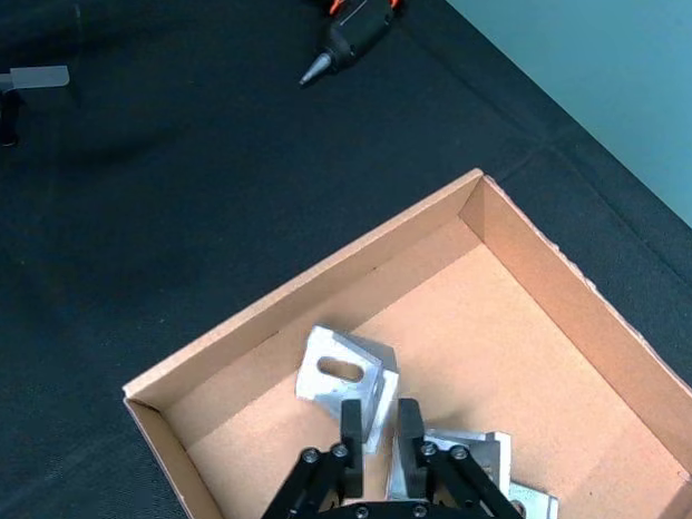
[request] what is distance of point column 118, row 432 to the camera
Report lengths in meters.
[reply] 0.198
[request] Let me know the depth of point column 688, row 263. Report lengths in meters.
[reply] 0.275
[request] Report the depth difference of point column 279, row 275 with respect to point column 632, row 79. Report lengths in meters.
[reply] -0.041
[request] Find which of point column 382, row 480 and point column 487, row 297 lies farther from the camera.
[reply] point column 487, row 297
